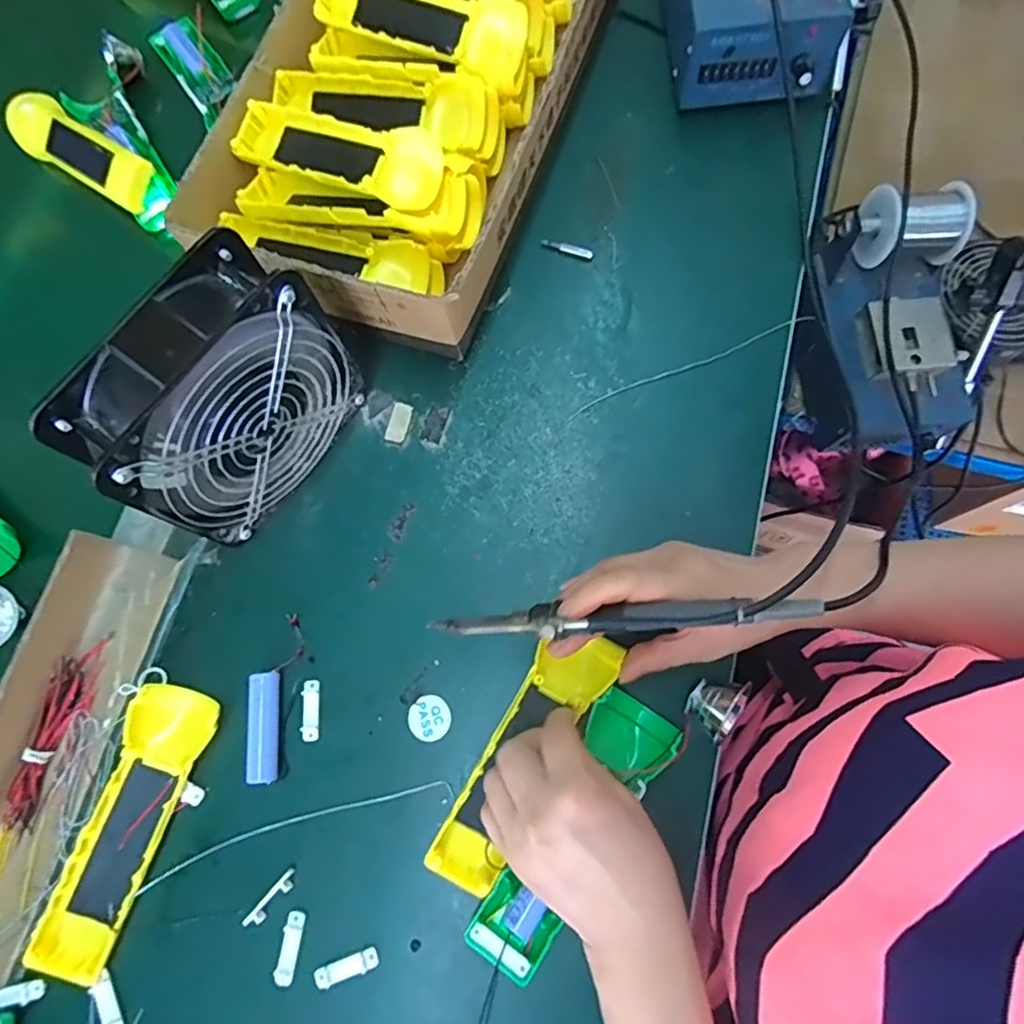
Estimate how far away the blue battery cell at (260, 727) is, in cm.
38.5
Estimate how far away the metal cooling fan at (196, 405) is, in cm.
37.1
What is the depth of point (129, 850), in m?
0.355
